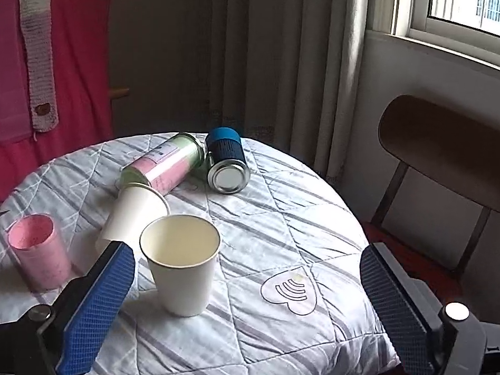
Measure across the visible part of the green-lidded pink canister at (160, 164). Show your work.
Real span ≈ 6.4 cm
Endpoints: (151, 150), (174, 186)
Span in pixels = √((174 − 151)² + (186 − 150)²) = 43 px
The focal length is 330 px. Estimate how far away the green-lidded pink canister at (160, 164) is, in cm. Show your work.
Distance from the camera = focal length × real span ÷ span in pixels = 330 × 6.4 ÷ 43 = 49.1 cm
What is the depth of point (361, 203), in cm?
105.6
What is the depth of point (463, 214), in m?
0.737
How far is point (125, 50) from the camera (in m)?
1.413
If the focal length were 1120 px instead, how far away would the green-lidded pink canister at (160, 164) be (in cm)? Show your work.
Distance from the camera = focal length × real span ÷ span in pixels = 1120 × 6.4 ÷ 43 = 166.7 cm
